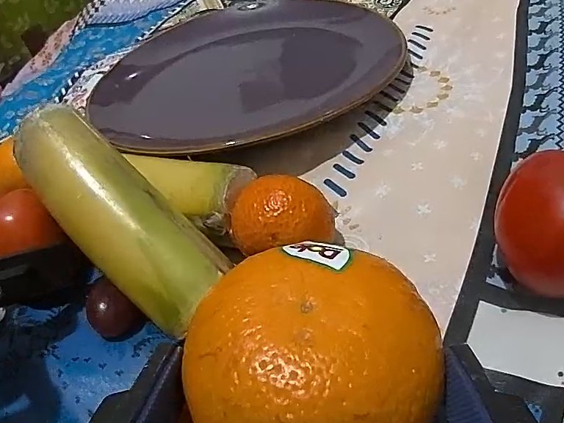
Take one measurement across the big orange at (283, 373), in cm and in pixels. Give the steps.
True size ~ 6.1 cm
Edge pixels: (184, 387), (442, 352)
Size in the image = sqrt((442 - 184)**2 + (387 - 352)**2) = 260 px
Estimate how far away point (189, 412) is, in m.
0.11
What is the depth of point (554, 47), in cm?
20.4
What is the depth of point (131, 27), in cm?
47.4
